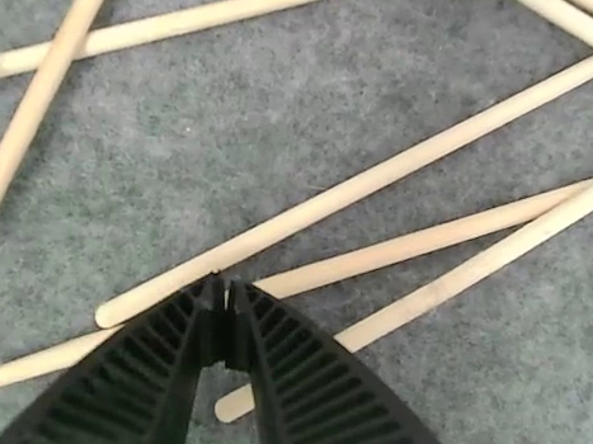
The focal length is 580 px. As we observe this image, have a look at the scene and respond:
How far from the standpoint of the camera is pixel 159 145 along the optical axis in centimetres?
14.3

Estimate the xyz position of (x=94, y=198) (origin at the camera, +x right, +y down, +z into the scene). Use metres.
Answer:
(-0.049, -0.006, 0.138)

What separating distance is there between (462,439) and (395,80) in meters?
0.094

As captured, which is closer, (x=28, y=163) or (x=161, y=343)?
(x=161, y=343)

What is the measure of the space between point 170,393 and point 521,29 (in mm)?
137

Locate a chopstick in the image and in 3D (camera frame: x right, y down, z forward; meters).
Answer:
[386, 179], at (0.023, -0.011, 0.150)

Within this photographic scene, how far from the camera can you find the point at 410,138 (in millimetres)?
156

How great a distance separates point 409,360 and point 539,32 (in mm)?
98

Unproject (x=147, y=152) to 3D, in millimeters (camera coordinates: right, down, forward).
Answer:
(-37, -17, 142)

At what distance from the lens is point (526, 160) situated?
16.2cm

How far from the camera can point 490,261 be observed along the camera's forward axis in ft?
0.500

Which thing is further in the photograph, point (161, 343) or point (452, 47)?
point (452, 47)

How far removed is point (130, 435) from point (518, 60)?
140mm

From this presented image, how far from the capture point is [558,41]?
16.7cm

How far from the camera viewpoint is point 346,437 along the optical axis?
0.279ft

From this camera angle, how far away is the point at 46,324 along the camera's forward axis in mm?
133

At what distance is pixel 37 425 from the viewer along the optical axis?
0.263ft

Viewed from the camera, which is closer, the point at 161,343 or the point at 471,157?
the point at 161,343
